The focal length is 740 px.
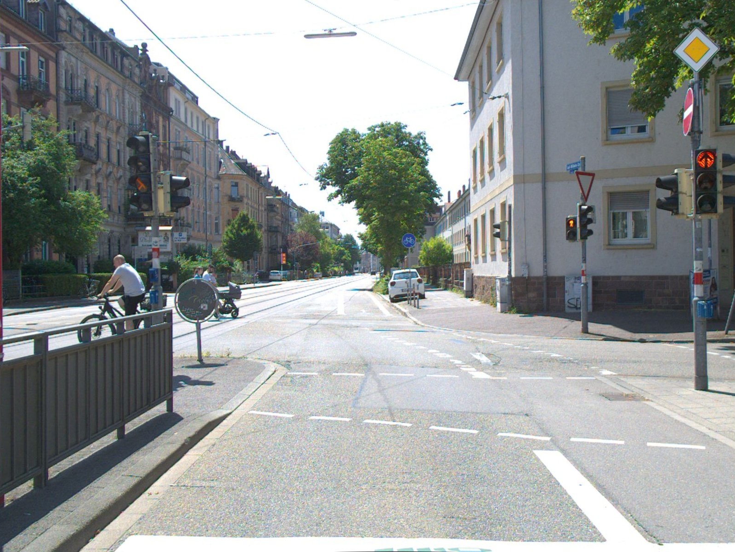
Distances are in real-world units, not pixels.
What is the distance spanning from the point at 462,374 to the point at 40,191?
30.7m

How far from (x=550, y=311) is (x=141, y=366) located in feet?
57.3

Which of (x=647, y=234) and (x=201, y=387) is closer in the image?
(x=201, y=387)

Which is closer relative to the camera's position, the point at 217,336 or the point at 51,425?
the point at 51,425

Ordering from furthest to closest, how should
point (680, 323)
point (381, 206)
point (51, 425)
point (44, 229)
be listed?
point (381, 206) > point (44, 229) > point (680, 323) > point (51, 425)

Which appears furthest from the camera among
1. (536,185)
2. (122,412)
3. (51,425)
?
(536,185)

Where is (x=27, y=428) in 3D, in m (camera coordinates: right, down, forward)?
(-2.08, 0.89, 4.62)

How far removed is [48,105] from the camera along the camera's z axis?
49.4m

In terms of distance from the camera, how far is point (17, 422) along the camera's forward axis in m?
4.52

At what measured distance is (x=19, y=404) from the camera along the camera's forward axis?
453 centimetres

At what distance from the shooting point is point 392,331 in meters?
19.0

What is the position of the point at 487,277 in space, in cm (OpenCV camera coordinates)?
(478, 5, 2933)

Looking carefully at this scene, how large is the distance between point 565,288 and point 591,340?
6.24m

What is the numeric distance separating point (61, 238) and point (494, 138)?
22745mm

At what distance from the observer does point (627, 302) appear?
2197 centimetres

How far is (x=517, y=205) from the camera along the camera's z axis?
75.9ft

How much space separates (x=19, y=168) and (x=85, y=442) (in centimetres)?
3413

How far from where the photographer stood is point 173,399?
7.62m

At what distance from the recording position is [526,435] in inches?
277

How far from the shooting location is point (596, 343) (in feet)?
50.4

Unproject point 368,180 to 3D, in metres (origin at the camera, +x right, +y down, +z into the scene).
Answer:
(0.05, -6.54, 53.05)

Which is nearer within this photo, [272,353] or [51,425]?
[51,425]

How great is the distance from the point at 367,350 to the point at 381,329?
5.91 meters
